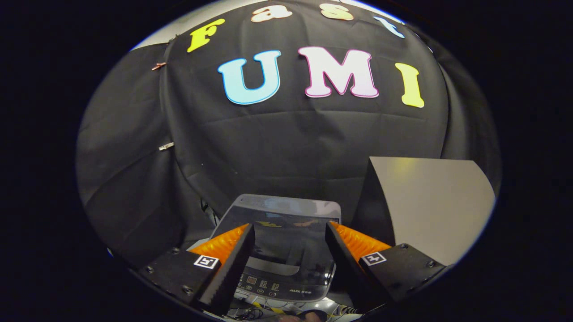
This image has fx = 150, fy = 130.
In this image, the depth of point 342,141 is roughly 65.2 cm.
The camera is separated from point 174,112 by 62.6 cm.
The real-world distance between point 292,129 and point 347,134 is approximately 25.7 cm.
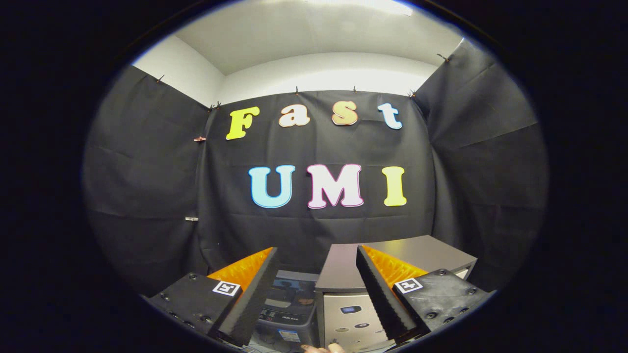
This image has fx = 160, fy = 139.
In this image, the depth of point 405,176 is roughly 98.3 cm.
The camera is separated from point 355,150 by 104.4 cm.
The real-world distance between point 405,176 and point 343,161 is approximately 44.6 cm.
